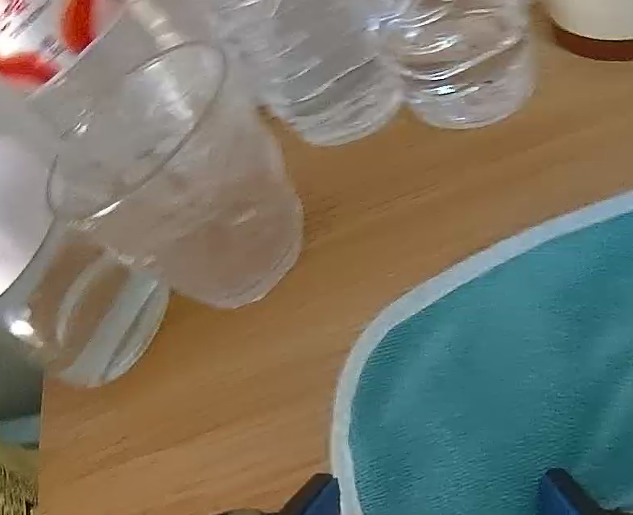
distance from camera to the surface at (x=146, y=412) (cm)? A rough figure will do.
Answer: 24 centimeters
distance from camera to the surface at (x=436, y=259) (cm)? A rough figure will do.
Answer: 22 centimeters
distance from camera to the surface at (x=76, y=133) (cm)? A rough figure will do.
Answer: 23 centimeters
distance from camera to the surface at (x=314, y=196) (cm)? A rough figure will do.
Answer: 26 centimeters
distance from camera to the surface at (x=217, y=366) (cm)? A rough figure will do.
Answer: 24 centimeters
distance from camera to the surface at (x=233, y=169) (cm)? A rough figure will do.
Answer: 21 centimeters
